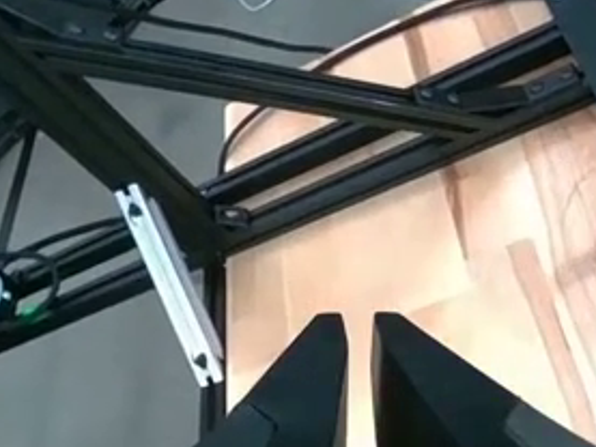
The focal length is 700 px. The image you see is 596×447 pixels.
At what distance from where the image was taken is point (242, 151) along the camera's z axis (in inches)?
24.88

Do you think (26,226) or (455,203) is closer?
(455,203)

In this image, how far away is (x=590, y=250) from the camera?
0.412 m

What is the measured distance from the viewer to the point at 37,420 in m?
1.901

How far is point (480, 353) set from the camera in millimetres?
412

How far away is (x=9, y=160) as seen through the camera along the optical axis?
2881 mm

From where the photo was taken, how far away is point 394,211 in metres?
0.506

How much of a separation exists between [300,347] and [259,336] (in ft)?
1.378

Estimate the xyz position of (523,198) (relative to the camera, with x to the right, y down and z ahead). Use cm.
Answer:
(14.7, -1.6, 45.6)

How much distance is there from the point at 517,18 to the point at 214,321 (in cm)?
33.6

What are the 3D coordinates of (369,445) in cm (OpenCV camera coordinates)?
(4.2, 13.2, 41.4)

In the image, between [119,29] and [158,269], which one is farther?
[158,269]

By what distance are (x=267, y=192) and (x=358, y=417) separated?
0.217 meters

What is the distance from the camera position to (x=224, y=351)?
1.688 feet

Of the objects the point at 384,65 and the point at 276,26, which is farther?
the point at 276,26

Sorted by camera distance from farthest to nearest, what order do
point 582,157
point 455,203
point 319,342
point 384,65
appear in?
point 384,65 → point 455,203 → point 582,157 → point 319,342

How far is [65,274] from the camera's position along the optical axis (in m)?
0.651

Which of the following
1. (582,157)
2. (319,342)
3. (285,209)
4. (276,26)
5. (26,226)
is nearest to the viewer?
(319,342)

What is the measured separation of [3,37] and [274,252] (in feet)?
0.812

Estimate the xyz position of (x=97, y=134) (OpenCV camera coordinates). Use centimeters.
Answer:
(-13.3, -5.9, 46.4)

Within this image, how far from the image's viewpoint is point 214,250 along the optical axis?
1.817ft

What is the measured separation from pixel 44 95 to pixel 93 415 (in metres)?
1.531

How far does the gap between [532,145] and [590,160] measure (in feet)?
0.139
